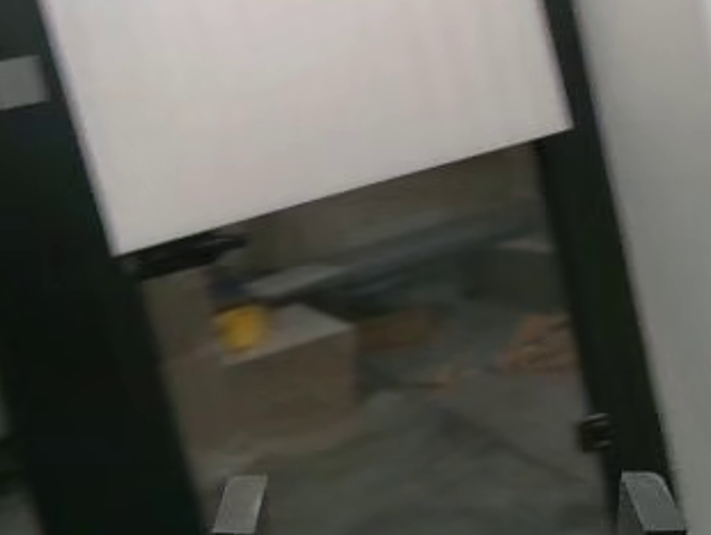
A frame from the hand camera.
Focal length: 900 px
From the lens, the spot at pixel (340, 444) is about 1.90 m away.
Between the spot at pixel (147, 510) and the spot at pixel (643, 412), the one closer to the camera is the spot at pixel (147, 510).
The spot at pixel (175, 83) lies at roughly 1.71 m from the camera.
